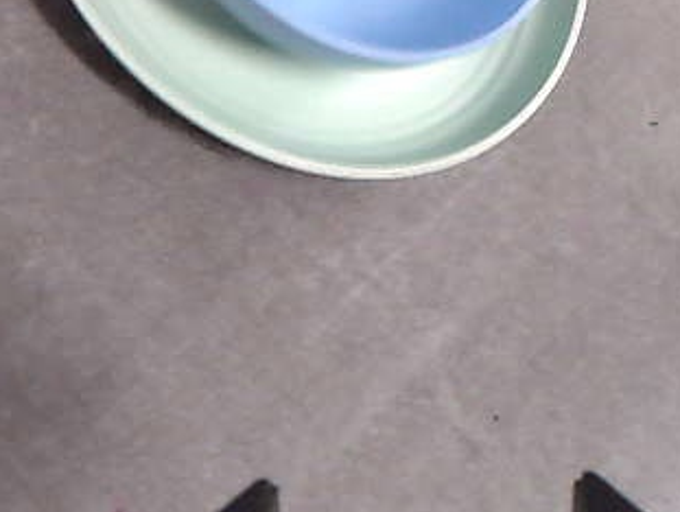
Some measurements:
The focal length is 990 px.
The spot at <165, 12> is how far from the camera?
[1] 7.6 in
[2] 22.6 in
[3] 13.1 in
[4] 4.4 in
[3]
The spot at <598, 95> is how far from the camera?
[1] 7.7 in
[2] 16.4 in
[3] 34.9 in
[2]
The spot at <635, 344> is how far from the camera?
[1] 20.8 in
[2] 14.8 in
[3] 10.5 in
[2]
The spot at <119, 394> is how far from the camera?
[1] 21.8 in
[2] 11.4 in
[2]
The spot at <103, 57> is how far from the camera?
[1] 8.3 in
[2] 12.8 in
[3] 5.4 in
[2]
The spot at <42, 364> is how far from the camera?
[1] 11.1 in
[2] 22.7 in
[1]
